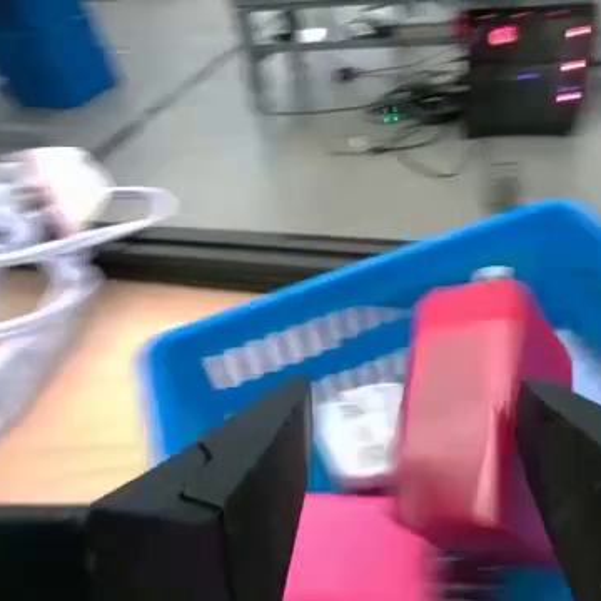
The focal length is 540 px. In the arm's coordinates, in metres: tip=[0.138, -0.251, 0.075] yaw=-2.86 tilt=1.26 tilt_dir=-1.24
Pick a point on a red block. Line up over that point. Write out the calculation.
Red block: pixel (466, 409)
Spot straight below the gripper: (429, 575)
Gap right in the image ≈ 0.012 m
Gap up in the image ≈ 0.001 m
Image right, in the arm's axes = (cos(yaw), sin(yaw)) = (cos(-2.86), sin(-2.86)) = (-0.961, -0.278)
Image up, in the arm's axes = (-sin(yaw), cos(yaw)) = (0.278, -0.961)
Move = gap right × image right + gap up × image up = 0.012 × (-0.961, -0.278) + 0.001 × (0.278, -0.961) = (-0.011, -0.004) m
New position = tip + move = (0.138, -0.251) + (-0.011, -0.004) = (0.127, -0.255) m
Length of the move = √((-0.011)² + (-0.004)²) = 0.012 m
Lined up to begin with (within 0.02 m)? 0.012 < 0.02, so yes
